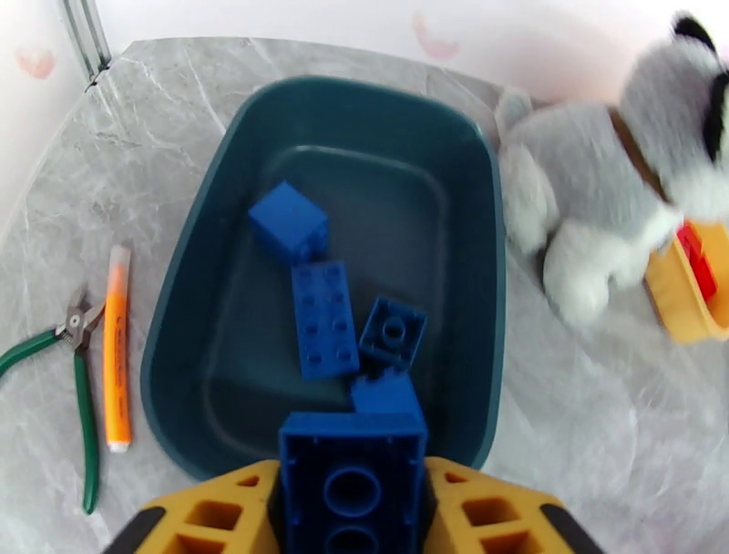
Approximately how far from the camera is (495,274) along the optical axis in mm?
186

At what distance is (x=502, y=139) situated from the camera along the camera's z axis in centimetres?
29.5

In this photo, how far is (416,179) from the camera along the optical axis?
0.904 feet

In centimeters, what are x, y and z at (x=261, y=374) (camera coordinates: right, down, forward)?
(-5.4, 5.1, 21.5)

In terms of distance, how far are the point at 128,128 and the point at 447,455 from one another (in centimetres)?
34.8

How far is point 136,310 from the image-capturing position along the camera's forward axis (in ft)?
0.72

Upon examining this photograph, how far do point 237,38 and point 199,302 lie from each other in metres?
0.31

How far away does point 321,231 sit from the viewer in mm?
223

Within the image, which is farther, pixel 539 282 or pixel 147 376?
pixel 539 282

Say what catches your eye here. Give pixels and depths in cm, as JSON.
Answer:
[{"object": "dark teal tray", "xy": [192, 301], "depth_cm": 18.7}, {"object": "orange marker", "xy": [116, 347], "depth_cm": 19.9}, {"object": "blue lego", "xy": [352, 451], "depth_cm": 8.2}]

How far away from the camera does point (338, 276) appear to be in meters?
0.22

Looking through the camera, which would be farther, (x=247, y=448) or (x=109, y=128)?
(x=109, y=128)

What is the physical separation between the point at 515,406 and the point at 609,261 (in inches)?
4.53

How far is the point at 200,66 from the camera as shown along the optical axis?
0.31 metres

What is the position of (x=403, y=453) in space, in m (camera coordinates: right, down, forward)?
(0.012, 0.039, 0.083)

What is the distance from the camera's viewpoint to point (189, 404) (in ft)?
0.60

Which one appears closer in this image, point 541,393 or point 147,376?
point 147,376

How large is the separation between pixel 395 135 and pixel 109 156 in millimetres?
238
